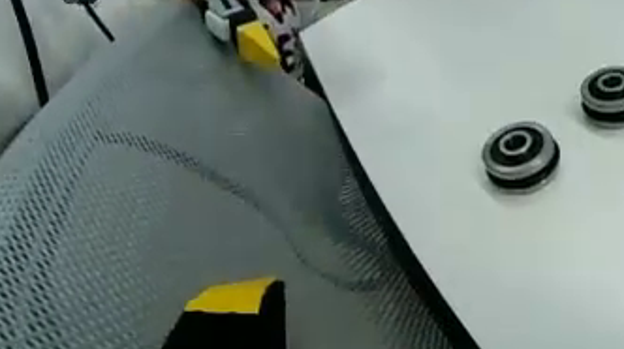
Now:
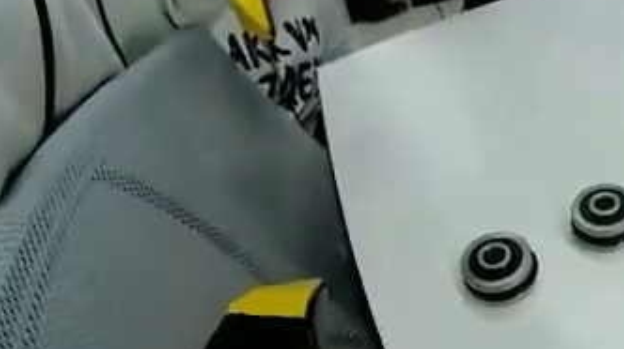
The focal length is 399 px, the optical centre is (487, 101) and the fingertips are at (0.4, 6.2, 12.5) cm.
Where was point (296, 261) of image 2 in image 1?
[311, 198]
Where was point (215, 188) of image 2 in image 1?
[221, 136]
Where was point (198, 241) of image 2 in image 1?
[211, 187]
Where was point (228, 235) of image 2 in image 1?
[237, 181]
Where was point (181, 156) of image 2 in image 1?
[182, 112]
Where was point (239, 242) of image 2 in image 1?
[252, 183]
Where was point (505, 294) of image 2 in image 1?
[529, 181]
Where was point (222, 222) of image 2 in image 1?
[230, 169]
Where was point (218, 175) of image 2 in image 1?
[223, 125]
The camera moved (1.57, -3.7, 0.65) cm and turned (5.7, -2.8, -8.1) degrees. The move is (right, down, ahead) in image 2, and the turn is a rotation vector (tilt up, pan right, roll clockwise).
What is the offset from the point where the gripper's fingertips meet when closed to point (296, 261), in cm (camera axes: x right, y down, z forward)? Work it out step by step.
Same point in image 1: (311, 198)
Lens distortion: too large to triangulate
Depth: about 23.6 cm
Right of the camera: about -13.2 cm
Down from the camera: about 11.1 cm
From the fingertips = (right, down, depth) - fingertips = (-13.2, 11.1, 23.6) - (0.4, 6.2, 12.5) = (-13.6, 4.9, 11.1) cm
Between the fingers? no
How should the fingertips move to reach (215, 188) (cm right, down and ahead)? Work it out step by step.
Same point in image 1: (221, 136)
Lens distortion: too large to triangulate
Depth: about 20.6 cm
Right of the camera: about -17.3 cm
Down from the camera: about 5.6 cm
From the fingertips = (right, down, depth) - fingertips = (-17.3, 5.6, 20.6) - (0.4, 6.2, 12.5) = (-17.7, -0.6, 8.1) cm
Between the fingers? no
